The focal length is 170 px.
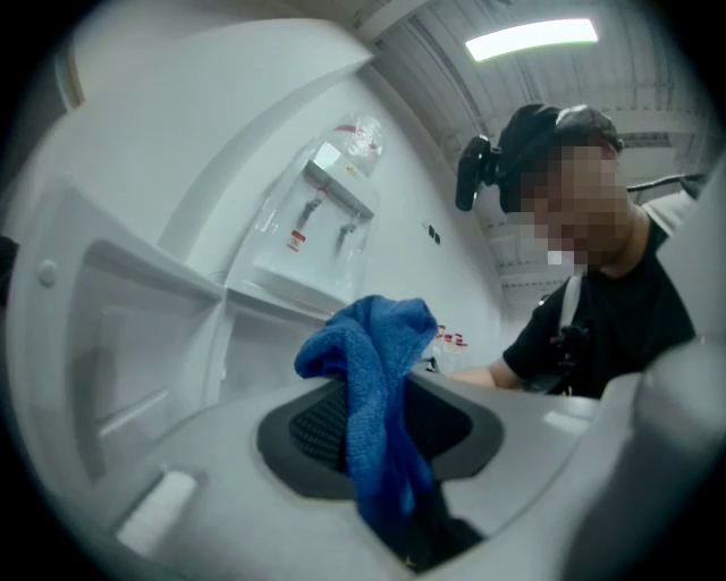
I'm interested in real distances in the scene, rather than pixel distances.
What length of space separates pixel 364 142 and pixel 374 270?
2.019ft

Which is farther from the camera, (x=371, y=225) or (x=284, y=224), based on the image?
(x=371, y=225)

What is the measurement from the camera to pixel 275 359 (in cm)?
39.4

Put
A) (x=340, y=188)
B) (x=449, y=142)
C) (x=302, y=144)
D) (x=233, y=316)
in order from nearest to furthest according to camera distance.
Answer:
(x=233, y=316) → (x=340, y=188) → (x=302, y=144) → (x=449, y=142)

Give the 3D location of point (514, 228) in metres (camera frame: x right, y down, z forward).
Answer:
(2.586, -1.096, 2.417)

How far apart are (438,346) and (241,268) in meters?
0.999

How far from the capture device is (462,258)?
1.892 m

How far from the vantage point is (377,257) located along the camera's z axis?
0.960 metres

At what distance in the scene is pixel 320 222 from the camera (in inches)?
16.11

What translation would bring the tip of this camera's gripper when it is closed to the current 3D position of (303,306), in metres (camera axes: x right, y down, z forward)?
(-0.142, -0.019, 0.226)

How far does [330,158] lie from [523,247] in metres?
3.891

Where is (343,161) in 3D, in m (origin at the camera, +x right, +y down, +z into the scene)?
(-0.075, -0.370, 0.422)

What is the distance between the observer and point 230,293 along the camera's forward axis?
0.249 m

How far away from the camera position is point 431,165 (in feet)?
5.353

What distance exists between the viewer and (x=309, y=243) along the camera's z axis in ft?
1.266

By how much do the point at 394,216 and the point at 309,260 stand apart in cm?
88.6

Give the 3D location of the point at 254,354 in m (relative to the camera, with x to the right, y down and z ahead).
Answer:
(-0.288, 0.163, 0.369)

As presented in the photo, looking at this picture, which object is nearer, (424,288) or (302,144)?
(302,144)

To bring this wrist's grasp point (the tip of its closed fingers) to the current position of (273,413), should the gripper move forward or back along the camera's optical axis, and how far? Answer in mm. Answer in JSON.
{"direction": "back", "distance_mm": 60}

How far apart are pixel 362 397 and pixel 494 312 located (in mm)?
3789

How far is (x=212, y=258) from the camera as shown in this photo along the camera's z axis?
16.38 inches

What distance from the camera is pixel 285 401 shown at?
58mm

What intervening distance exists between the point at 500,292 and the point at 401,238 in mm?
3960

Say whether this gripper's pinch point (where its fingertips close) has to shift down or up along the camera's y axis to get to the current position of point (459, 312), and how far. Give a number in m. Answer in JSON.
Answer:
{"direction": "down", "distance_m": 0.193}

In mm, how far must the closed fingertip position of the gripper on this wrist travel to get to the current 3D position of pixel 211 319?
283

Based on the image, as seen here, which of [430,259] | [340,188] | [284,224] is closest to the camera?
[284,224]

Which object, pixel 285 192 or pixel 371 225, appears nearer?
pixel 285 192
